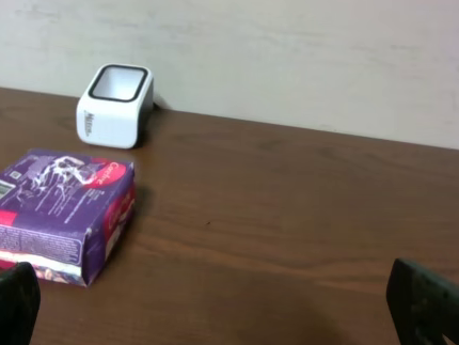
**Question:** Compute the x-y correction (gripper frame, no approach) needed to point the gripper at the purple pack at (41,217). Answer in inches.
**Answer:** In gripper coordinates, pointing the fingers straight at the purple pack at (41,217) calls for a shift of 5.2 in left and 3.0 in down.

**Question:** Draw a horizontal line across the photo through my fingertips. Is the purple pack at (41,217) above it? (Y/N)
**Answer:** Y.

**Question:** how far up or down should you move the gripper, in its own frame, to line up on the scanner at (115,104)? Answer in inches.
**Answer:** The gripper's vertical error to the scanner at (115,104), expressed in its own frame, is 1.7 in down.

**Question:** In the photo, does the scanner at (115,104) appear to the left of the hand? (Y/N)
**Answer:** Y

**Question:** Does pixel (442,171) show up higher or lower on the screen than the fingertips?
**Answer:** Pixel (442,171) is higher in the image.

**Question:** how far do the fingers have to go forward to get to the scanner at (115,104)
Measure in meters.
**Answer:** The forward distance from the fingertips along the approach axis to the scanner at (115,104) is 0.380 m.

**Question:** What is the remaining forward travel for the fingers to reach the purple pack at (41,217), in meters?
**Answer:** For the fingertips to be even with the purple pack at (41,217), the arm must advance 0.155 m.

